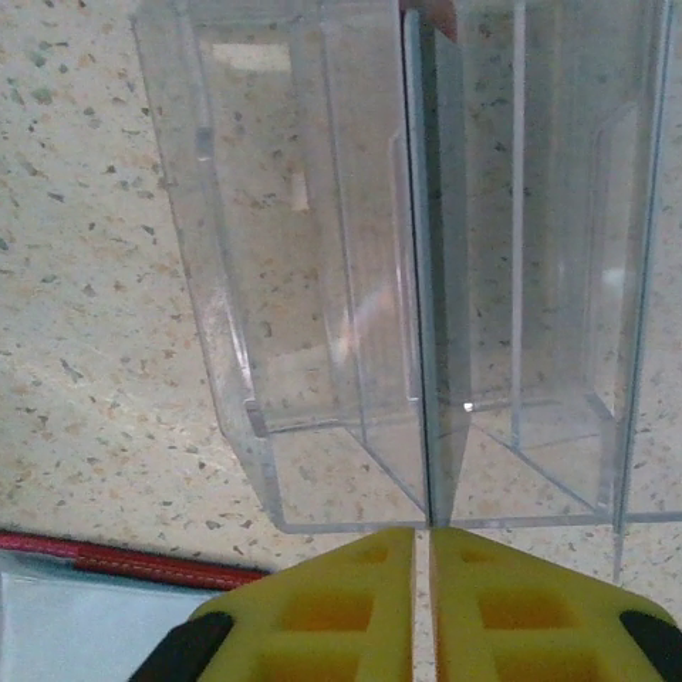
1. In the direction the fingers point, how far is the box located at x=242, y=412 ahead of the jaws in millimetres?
61 mm
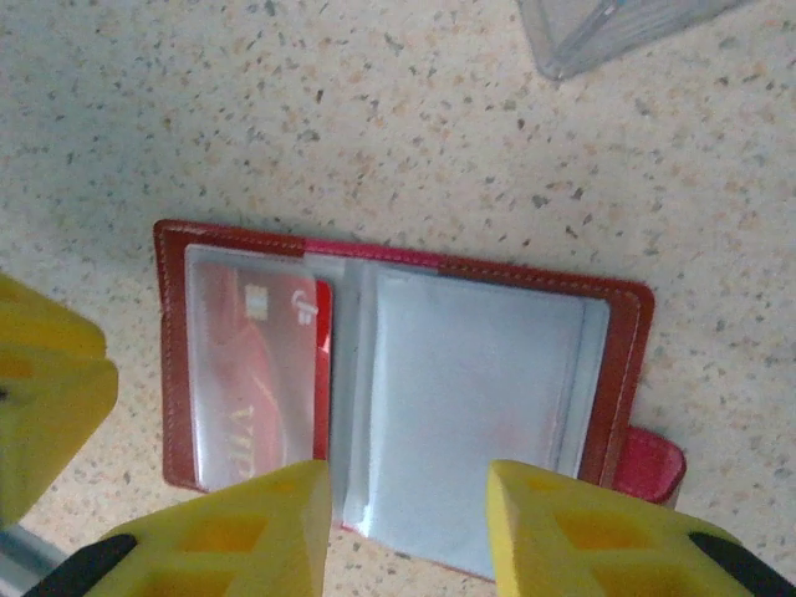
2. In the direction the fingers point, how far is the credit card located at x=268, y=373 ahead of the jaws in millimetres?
65 mm
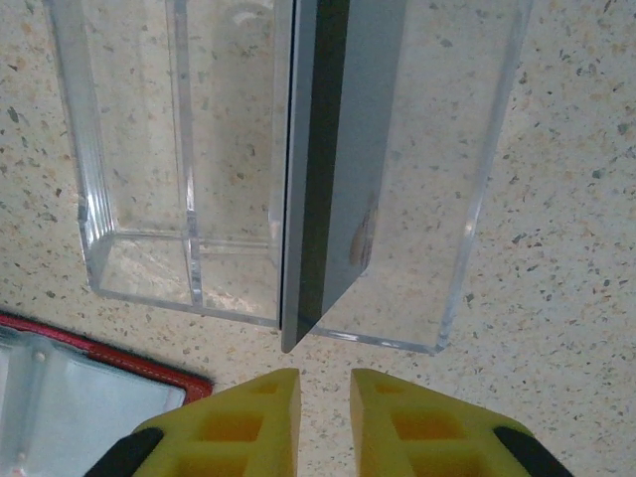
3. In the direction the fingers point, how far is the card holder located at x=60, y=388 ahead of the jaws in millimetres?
61 mm
